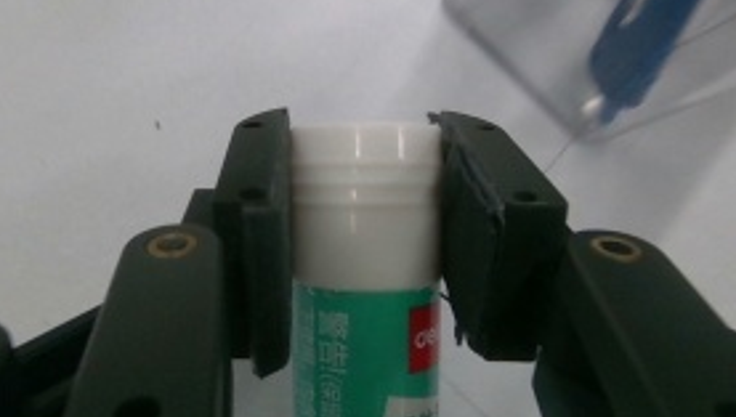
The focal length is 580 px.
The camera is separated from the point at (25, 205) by 12.4 centimetres.
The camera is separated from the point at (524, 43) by 15.8 centimetres.
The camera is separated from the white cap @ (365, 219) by 8.9 centimetres.
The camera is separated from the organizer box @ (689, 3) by 12.3 centimetres.
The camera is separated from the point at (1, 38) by 12.9 centimetres.
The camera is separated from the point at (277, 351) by 8.2 centimetres.
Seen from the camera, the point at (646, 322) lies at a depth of 6.6 centimetres.
